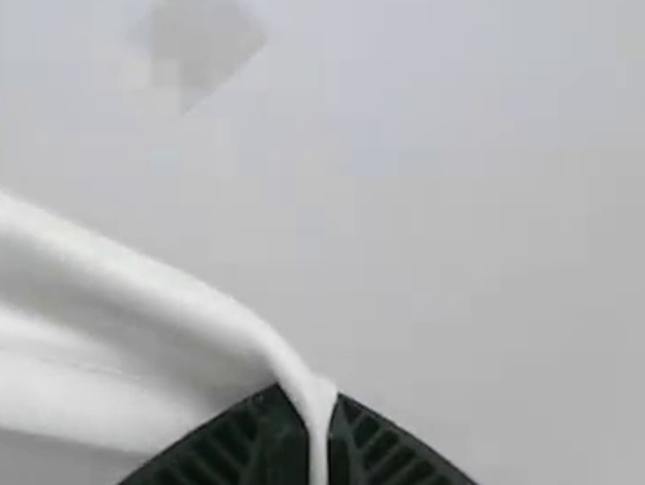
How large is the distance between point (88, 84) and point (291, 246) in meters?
0.142

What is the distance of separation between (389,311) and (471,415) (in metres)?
0.060

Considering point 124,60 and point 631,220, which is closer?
point 631,220

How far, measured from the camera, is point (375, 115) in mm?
399

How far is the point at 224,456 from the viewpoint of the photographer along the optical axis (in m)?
0.112

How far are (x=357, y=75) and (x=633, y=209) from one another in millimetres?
147

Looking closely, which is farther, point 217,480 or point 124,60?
point 124,60

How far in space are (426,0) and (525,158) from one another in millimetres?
95

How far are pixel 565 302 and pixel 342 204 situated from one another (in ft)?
0.376

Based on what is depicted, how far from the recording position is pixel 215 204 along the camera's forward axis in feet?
1.356

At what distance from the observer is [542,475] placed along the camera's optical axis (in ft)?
1.139

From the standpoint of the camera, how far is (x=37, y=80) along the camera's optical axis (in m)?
0.445

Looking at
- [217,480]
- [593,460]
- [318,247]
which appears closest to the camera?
[217,480]

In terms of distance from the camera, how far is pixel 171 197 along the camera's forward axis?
420mm

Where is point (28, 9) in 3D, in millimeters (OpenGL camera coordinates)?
(-155, 123, -449)

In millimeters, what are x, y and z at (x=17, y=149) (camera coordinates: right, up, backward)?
(-159, 48, -443)

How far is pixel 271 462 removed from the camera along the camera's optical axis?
0.116 metres

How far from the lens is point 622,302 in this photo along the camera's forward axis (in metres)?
0.351

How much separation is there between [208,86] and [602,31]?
195mm

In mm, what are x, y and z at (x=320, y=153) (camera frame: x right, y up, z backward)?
(-1, 44, -403)

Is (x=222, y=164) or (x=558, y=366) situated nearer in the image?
(x=558, y=366)

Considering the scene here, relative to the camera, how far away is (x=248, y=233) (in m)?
0.406

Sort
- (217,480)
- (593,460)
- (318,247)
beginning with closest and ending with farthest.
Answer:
(217,480) → (593,460) → (318,247)
